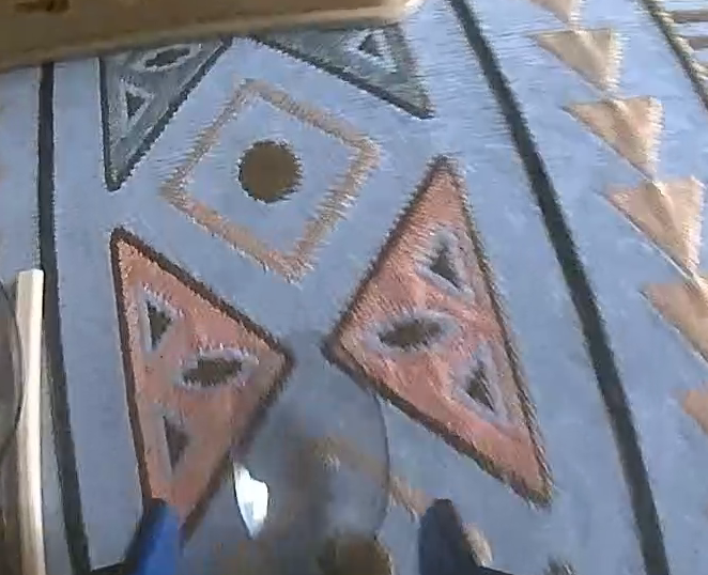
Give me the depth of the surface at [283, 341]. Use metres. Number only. 0.152
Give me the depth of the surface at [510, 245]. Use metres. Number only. 0.155
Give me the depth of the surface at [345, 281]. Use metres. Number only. 0.156
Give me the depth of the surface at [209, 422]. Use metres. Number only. 0.147
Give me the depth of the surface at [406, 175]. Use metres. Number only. 0.164
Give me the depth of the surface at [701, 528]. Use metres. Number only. 0.127
